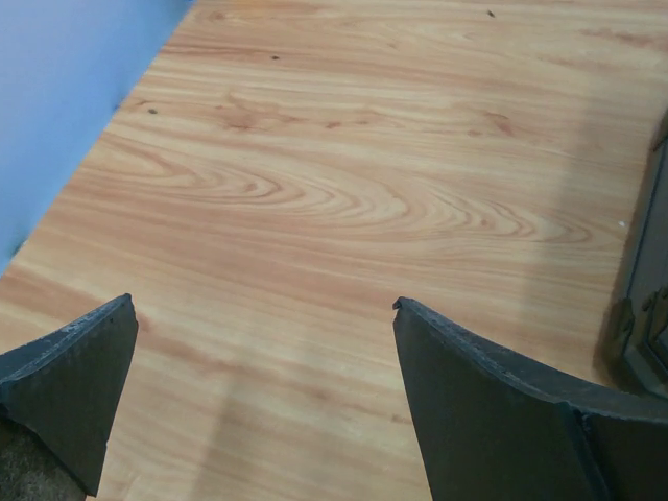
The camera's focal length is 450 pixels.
(1) In order to align with the case located at 663,251, should the arm translate left or right?
(A) left
(B) right
Solution: (B)
(2) How deep is the case located at 663,251 relative to the fingertips, in the gripper's pointing direction?
(A) 0.022m
(B) 0.045m
Solution: (B)
